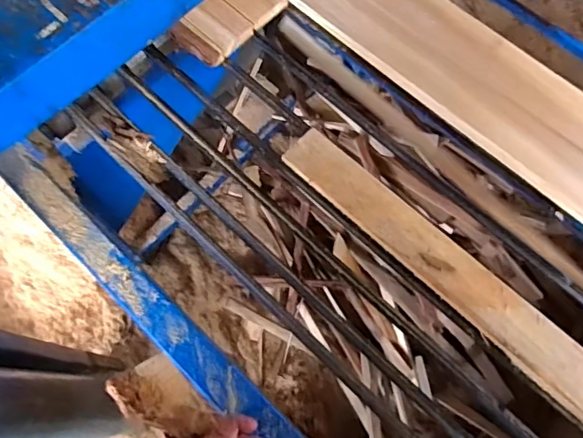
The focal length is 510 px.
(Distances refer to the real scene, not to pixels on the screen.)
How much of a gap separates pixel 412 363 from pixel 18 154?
1.040m

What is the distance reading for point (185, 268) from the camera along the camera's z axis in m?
1.324

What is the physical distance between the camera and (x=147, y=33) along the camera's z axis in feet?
1.793

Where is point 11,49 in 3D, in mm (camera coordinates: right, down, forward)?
(-266, -162, 467)

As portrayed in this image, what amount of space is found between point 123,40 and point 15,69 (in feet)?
0.367

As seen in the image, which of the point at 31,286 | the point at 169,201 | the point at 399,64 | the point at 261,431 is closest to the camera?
the point at 261,431

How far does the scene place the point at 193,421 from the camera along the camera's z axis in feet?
1.454

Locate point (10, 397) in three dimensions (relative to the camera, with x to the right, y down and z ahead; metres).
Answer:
(-0.334, 0.209, 0.619)

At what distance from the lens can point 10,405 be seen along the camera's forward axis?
0.613 m

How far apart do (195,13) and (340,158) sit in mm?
249

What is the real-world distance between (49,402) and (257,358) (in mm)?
665

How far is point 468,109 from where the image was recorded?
636 millimetres

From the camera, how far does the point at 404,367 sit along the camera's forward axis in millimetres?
1301

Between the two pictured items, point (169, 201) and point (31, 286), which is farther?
point (31, 286)

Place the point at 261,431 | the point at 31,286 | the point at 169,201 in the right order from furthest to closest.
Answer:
the point at 31,286
the point at 169,201
the point at 261,431

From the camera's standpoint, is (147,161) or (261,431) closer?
(261,431)

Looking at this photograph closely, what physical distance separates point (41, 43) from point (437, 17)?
18.48 inches

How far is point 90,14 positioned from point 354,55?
32.7cm

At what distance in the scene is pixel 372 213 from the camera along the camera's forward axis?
553 millimetres

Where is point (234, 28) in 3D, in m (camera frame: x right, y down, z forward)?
(-0.072, -0.241, 0.621)

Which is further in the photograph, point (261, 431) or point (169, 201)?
point (169, 201)

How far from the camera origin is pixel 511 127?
2.048 ft

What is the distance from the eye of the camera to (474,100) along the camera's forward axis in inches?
24.95
